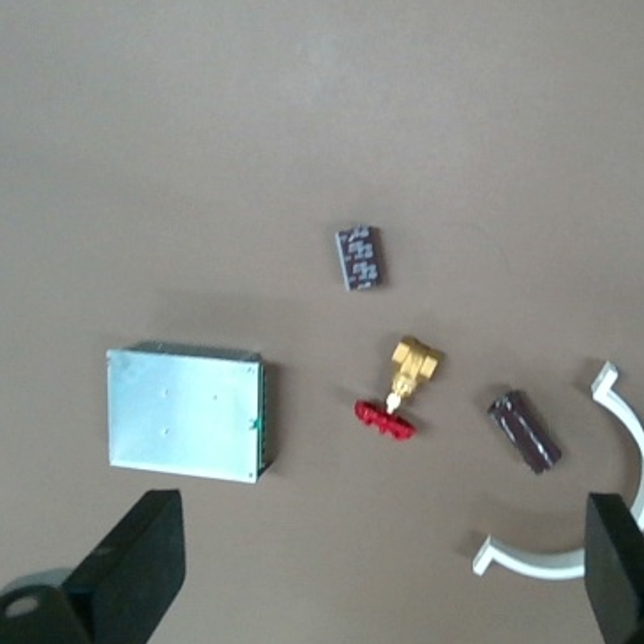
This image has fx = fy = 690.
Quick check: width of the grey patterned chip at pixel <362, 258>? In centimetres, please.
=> 3.4
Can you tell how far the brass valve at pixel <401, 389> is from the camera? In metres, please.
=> 0.531
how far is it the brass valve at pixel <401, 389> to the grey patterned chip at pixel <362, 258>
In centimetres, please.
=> 10.5
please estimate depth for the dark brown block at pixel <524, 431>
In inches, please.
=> 20.8
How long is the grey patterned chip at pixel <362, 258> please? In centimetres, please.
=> 5.0
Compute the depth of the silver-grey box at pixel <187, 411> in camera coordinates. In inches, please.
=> 21.7
